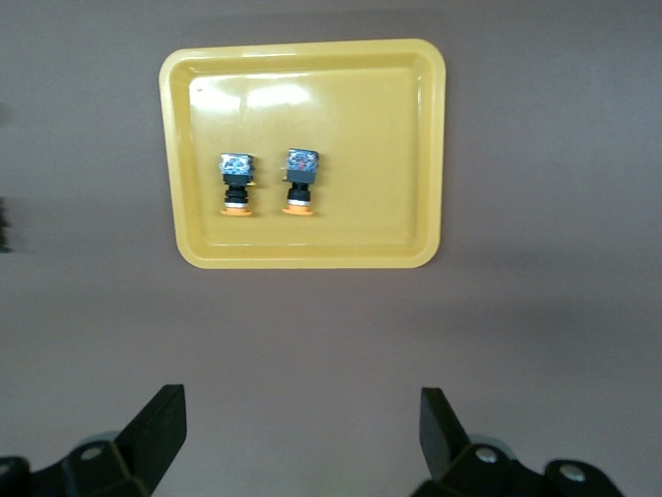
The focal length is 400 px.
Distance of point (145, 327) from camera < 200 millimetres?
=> No
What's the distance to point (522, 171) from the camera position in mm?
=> 488 millimetres
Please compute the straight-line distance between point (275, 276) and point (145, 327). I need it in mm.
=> 210 millimetres
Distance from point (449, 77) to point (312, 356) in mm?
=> 403 millimetres
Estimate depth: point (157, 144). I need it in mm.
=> 516 millimetres
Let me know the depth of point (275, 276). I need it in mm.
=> 543 millimetres
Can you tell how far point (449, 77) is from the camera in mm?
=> 471 millimetres
